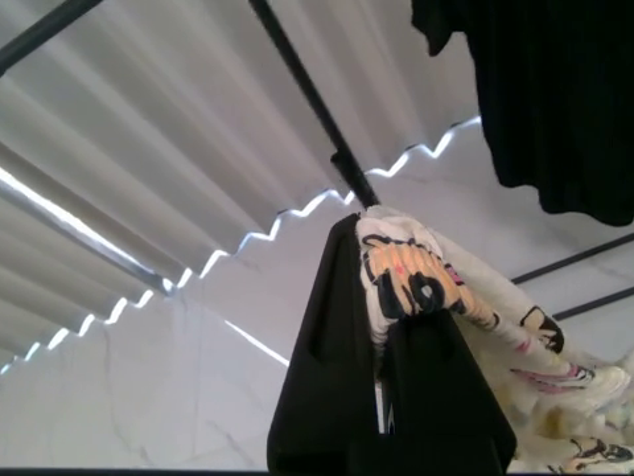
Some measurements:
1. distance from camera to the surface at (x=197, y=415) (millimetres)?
The camera is 1460 millimetres from the surface at (x=197, y=415).
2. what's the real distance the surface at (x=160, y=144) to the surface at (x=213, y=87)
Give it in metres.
I'd say 0.265 metres.
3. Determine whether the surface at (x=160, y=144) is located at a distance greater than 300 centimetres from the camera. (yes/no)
no
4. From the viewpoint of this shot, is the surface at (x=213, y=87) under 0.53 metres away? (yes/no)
no
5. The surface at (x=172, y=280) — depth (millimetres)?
Maybe 1908 millimetres.
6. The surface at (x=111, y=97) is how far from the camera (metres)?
The camera is 1.227 metres from the surface at (x=111, y=97).
